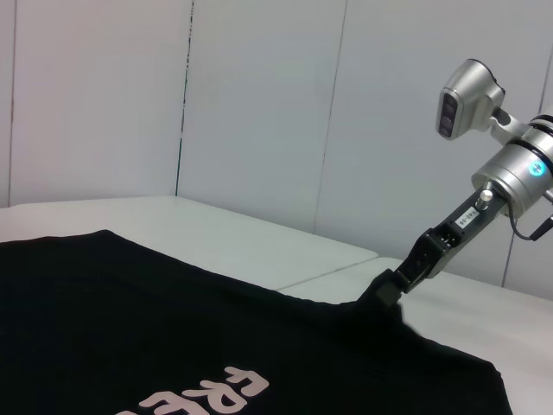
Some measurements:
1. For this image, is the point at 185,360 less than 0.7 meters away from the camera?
Yes
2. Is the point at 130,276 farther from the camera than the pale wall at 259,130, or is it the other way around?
The pale wall at 259,130
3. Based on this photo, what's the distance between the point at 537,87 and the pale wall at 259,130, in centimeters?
Around 52.6 centimeters
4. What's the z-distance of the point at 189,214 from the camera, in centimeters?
Around 107.4 centimeters
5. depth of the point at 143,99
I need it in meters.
Around 1.140 meters
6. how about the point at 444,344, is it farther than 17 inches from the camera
Yes
